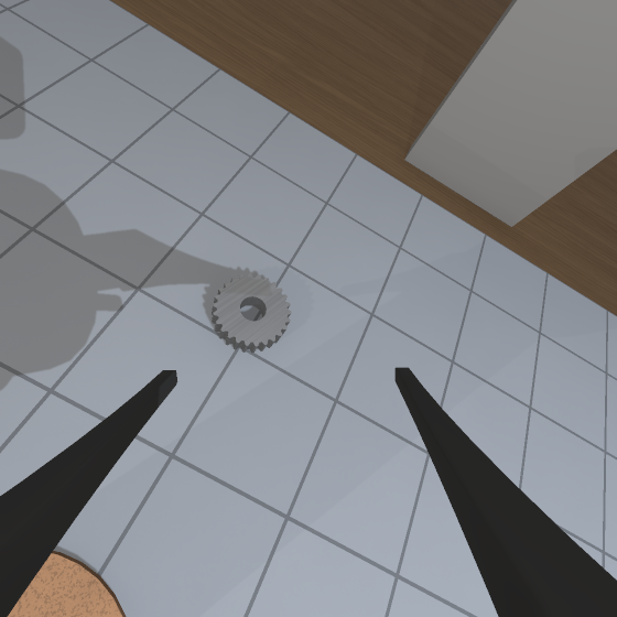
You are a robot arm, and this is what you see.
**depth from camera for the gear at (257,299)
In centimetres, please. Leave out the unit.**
18.7

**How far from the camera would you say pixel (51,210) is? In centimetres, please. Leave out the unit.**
18.3

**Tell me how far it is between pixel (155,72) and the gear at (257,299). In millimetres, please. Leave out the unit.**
179

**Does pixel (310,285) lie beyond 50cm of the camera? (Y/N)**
N

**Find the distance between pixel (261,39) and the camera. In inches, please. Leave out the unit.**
54.1

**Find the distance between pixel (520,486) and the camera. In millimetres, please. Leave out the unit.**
201

